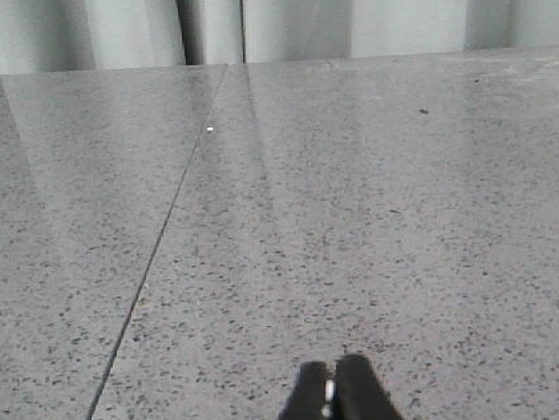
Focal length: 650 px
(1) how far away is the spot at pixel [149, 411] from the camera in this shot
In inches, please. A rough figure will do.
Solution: around 9 inches
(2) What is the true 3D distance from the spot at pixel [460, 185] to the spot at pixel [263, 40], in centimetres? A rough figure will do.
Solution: around 35 centimetres
